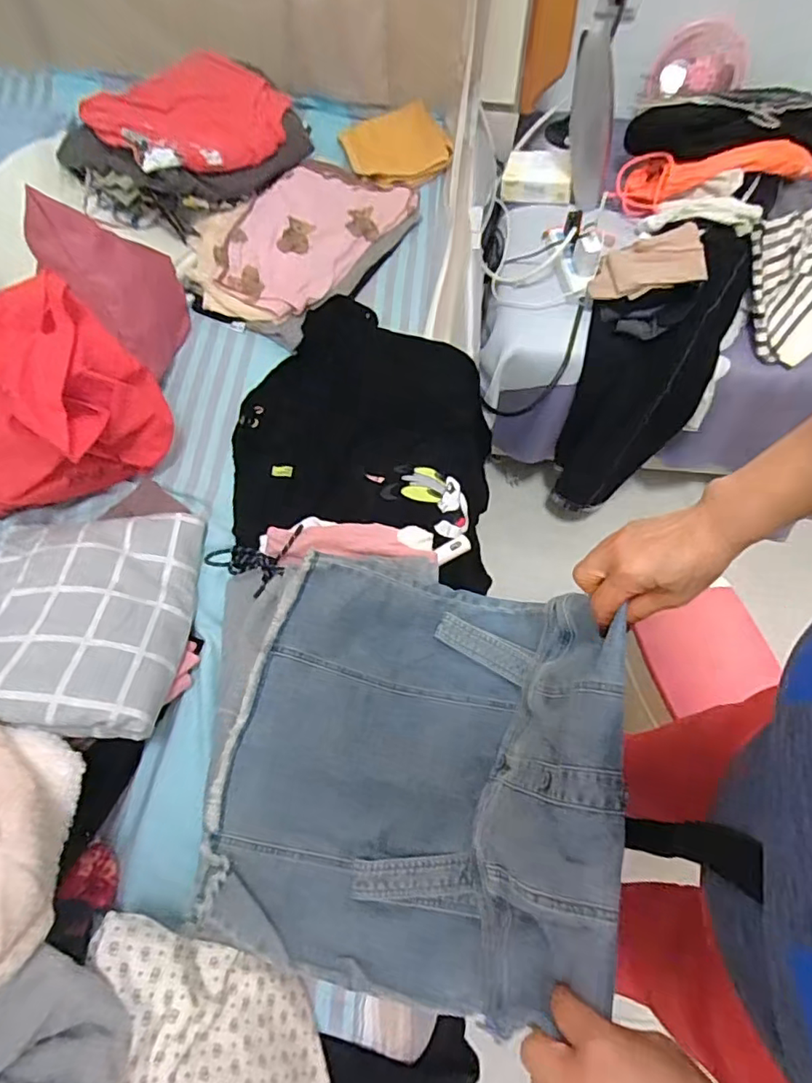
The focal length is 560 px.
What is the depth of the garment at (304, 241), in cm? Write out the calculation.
Opposite edges: (403, 185), (273, 318)
Actual size ≈ 32.7 cm
Size in the image = √((403 − 273)² + (318 − 185)²) = 186 px
Depth = focal length × actual size / size in the image = 560 × 32.7 / 186 = 98.5 cm
